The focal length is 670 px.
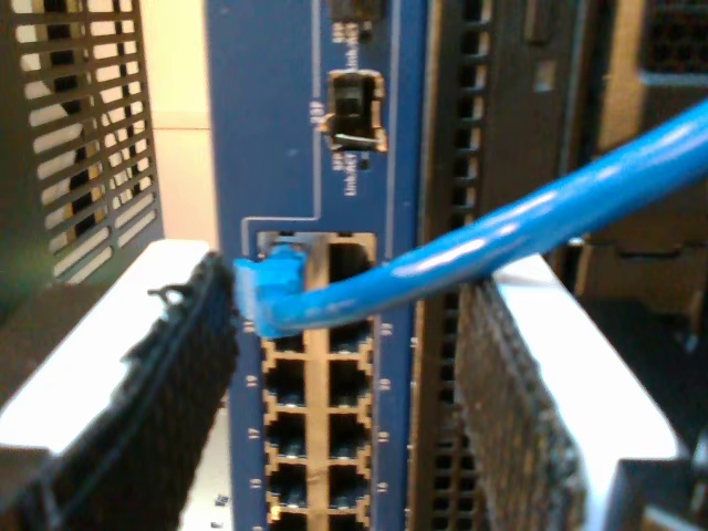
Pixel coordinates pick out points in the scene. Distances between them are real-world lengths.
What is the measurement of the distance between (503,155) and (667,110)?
1.19 inches

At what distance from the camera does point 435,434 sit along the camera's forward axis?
164 mm

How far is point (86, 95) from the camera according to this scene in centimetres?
42.3

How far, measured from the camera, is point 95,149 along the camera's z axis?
0.440 metres

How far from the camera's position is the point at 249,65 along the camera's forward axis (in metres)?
0.140

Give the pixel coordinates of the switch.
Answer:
(315, 133)

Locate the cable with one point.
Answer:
[487,237]

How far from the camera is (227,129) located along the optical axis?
145 millimetres

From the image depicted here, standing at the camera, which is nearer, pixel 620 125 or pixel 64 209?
pixel 620 125

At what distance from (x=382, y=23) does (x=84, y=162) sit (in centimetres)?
34.1

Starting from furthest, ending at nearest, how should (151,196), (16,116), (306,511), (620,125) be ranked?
(151,196)
(16,116)
(306,511)
(620,125)

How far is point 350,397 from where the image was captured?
0.173 meters

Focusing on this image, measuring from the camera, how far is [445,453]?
6.55 inches

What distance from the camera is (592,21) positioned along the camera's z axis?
12.3cm

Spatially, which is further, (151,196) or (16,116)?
(151,196)

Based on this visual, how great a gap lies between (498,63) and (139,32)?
0.448 m

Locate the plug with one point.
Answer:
(263, 278)

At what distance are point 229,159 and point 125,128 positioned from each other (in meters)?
0.377

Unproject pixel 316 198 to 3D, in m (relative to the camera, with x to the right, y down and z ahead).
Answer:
(-0.010, -0.014, 0.149)

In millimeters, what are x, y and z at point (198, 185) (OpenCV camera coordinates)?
(-516, -246, 2132)
